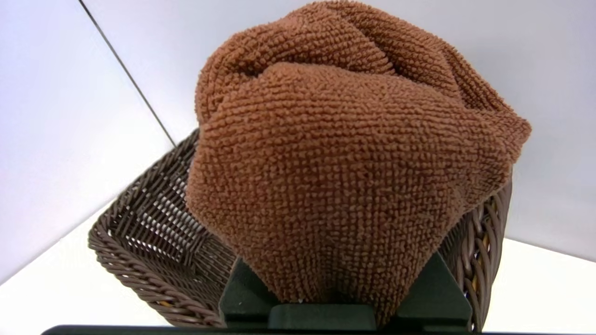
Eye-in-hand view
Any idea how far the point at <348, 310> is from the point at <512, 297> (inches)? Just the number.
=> 8.9
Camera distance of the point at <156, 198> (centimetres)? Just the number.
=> 30.0
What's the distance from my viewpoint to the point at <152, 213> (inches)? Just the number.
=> 11.7
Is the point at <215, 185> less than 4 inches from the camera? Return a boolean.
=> true
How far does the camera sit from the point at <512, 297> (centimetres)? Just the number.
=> 22.2
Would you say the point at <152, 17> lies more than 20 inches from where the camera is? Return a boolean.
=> false
